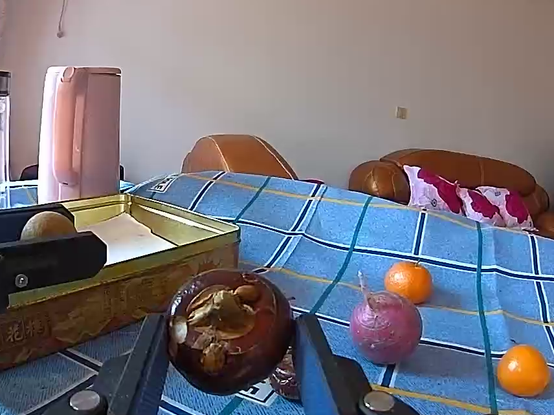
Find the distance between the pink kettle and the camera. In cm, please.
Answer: 50.7 cm.
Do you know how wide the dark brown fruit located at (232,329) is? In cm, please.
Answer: 3.6 cm.
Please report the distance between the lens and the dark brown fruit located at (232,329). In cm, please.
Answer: 10.8 cm.
